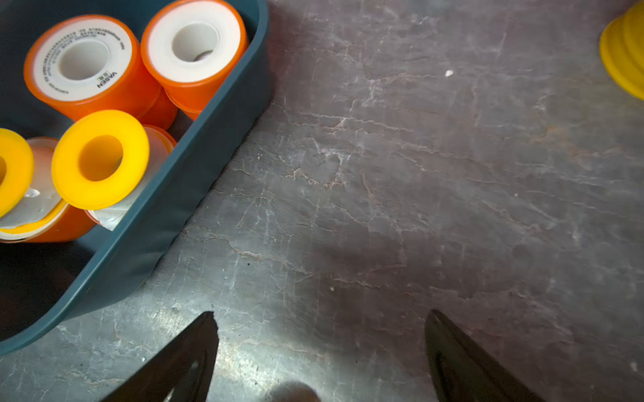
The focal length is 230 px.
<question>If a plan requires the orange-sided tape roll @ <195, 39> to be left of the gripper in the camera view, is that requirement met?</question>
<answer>yes</answer>
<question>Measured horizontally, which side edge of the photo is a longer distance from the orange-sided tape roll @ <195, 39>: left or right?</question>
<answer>right</answer>
